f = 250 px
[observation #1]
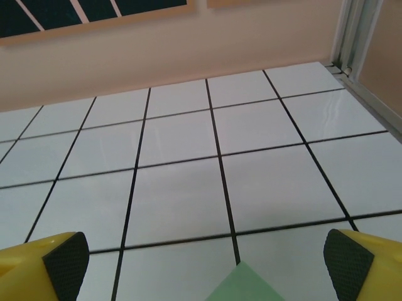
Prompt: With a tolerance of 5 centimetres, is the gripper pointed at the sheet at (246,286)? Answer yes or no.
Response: No

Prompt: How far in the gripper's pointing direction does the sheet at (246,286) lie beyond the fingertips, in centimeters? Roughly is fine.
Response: 5 centimetres forward.

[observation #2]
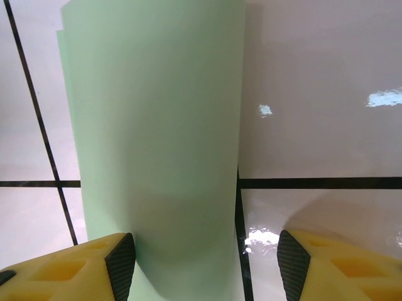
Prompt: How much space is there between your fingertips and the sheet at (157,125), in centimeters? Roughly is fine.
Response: Something like 5 centimetres.

